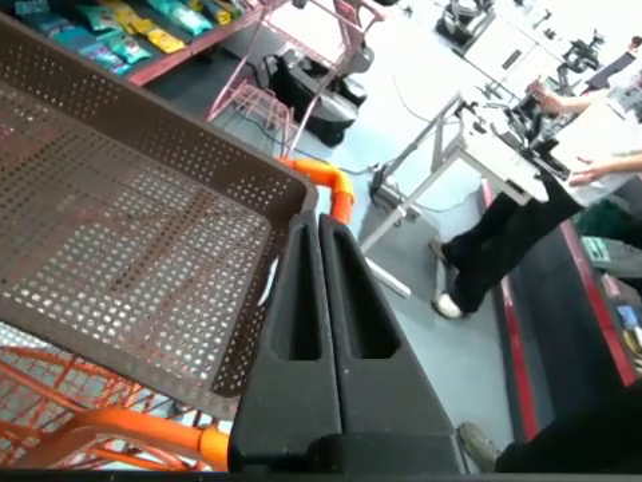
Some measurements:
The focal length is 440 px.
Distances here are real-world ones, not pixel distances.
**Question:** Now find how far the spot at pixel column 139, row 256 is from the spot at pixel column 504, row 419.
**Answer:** 1.78 m.

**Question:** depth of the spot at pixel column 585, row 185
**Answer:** 1.61 m.

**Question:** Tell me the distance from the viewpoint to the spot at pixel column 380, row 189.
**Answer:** 2.28 m.

